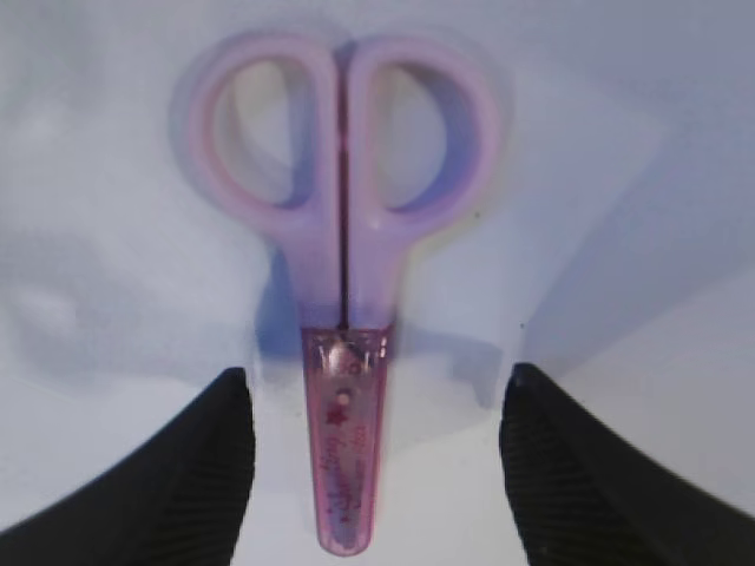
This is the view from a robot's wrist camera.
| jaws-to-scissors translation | left by 1 cm, up by 3 cm, forward by 0 cm |
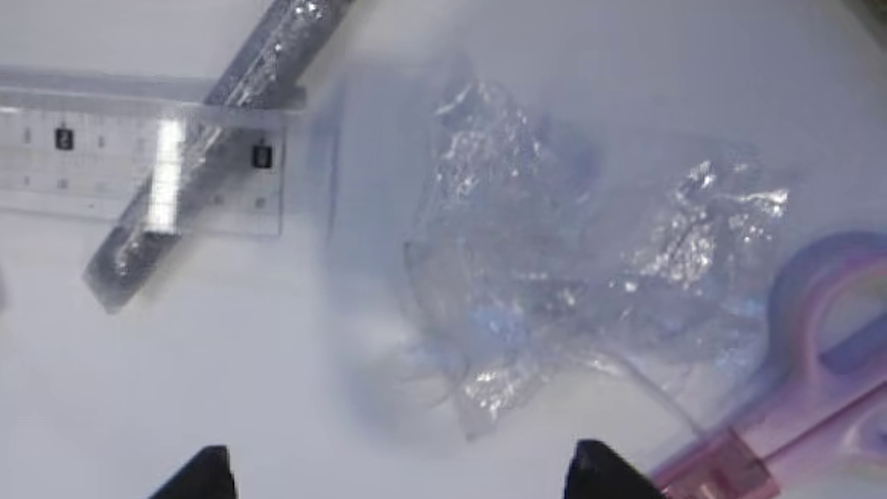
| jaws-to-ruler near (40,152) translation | left by 9 cm, up by 3 cm, forward by 9 cm |
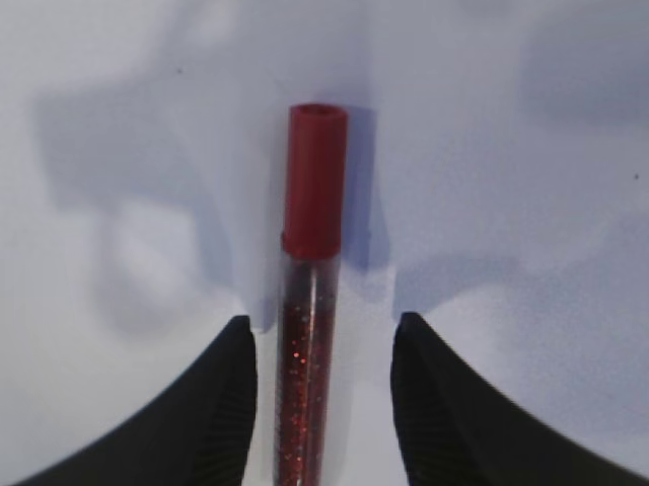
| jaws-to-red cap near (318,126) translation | left by 0 cm, up by 5 cm, forward by 0 cm |
